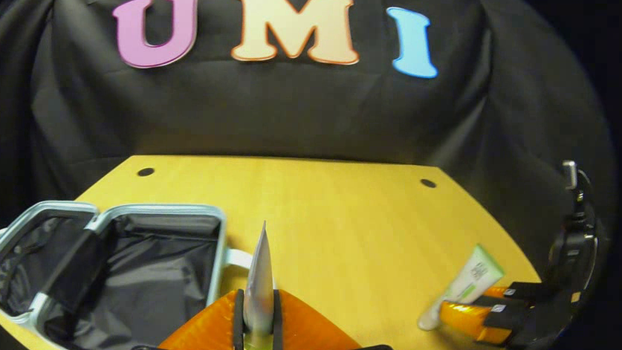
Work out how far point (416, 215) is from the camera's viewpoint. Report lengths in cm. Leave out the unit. 53.1
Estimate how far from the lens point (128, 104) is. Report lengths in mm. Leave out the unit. 543
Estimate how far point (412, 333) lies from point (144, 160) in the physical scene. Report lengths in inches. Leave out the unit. 33.9
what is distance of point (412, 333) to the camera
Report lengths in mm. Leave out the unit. 252
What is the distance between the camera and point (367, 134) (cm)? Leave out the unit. 72.3
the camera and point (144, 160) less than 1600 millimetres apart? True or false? True.
